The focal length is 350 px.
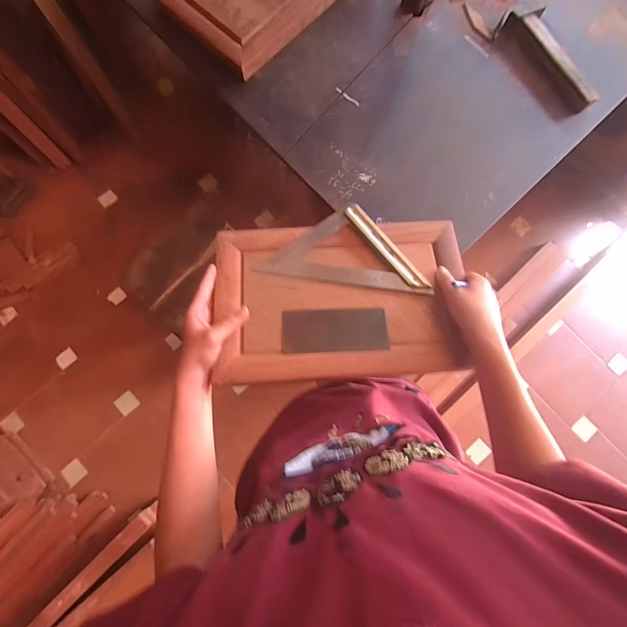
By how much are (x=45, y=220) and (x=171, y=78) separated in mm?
824

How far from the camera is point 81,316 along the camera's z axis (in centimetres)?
147.7

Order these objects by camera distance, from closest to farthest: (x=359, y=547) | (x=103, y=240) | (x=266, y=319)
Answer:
(x=359, y=547)
(x=266, y=319)
(x=103, y=240)

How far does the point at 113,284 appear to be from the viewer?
147.0cm

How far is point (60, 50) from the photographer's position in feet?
4.36

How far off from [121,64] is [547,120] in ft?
5.54

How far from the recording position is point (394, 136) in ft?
2.27

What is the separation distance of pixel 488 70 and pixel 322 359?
0.69 metres

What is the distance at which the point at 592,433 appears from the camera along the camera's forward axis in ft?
4.44

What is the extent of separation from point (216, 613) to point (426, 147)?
2.491 ft

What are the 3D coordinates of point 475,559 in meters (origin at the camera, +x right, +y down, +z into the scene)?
(0.082, 0.125, 0.177)

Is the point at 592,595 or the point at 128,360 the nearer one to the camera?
the point at 592,595

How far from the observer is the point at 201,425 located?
0.45 meters

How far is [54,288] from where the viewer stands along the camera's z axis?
142.4 centimetres

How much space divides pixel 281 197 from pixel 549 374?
1308 mm

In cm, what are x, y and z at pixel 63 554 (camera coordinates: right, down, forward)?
(-87.5, 84.2, 121.9)

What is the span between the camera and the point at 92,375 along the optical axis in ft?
4.59

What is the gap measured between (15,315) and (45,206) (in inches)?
18.36

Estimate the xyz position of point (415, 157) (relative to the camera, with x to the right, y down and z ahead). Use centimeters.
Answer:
(20.1, -30.8, 68.6)

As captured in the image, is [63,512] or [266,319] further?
[63,512]

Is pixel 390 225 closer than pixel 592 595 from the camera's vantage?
No

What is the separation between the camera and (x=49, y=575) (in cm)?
121.3

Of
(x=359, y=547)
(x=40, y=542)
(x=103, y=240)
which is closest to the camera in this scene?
(x=359, y=547)
